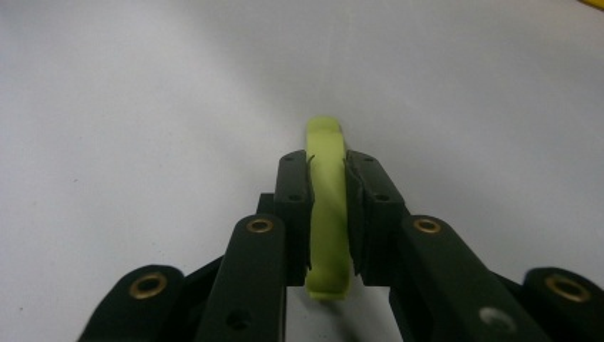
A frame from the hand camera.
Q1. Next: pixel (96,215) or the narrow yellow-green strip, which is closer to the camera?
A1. The narrow yellow-green strip.

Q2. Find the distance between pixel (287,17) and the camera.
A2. 16.0 cm.

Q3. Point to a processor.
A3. Not in view.

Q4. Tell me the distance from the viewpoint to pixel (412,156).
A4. 11.9 cm.

